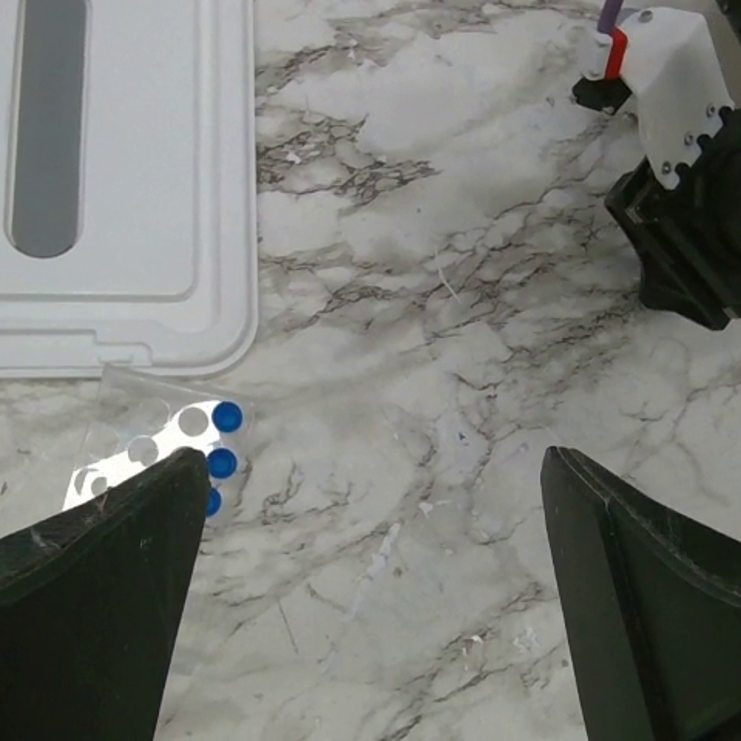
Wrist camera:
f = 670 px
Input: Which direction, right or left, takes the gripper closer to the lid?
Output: left
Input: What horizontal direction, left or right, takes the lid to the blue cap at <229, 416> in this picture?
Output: right
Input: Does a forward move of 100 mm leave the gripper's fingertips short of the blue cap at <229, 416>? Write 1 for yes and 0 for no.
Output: 0
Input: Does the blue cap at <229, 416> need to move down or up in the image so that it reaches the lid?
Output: up
